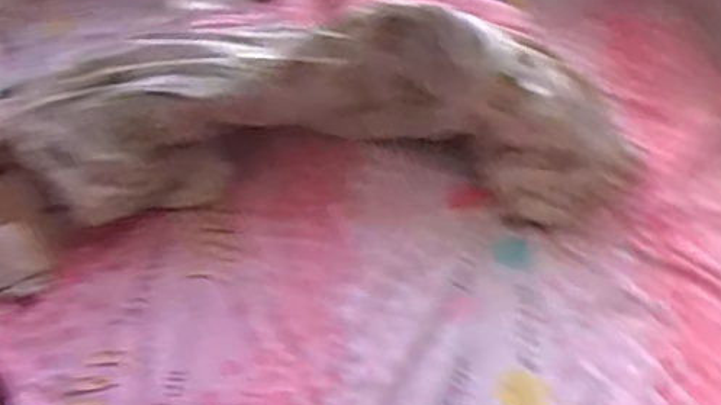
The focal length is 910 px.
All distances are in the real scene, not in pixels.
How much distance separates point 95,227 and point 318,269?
383mm

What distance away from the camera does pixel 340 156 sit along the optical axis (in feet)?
5.818

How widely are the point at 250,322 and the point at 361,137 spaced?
0.499 meters

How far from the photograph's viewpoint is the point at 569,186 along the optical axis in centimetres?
162.5

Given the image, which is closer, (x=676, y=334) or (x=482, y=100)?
(x=676, y=334)

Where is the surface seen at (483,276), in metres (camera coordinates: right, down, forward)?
(0.207, 0.124, 1.530)

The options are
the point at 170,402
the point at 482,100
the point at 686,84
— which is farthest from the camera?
the point at 686,84

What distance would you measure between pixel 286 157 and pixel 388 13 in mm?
333

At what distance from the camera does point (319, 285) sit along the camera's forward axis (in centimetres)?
150.7

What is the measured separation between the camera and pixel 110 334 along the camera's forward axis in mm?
1398

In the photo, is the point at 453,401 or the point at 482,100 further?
the point at 482,100

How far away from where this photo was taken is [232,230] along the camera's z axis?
5.241ft

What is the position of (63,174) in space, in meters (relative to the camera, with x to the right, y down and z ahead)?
(-0.501, -0.046, 1.554)

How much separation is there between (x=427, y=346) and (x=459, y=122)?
0.533 metres

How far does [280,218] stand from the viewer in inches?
64.36

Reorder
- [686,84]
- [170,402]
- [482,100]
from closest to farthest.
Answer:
[170,402] < [482,100] < [686,84]

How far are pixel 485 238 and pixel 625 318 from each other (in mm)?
279

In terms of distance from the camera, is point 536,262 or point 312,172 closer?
point 536,262

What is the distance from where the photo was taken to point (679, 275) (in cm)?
154.5

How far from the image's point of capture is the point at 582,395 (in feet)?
4.282

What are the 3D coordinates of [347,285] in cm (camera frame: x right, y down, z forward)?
(-2.1, 13.6, 150.5)

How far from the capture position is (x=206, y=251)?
5.090ft

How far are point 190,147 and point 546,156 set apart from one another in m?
0.649
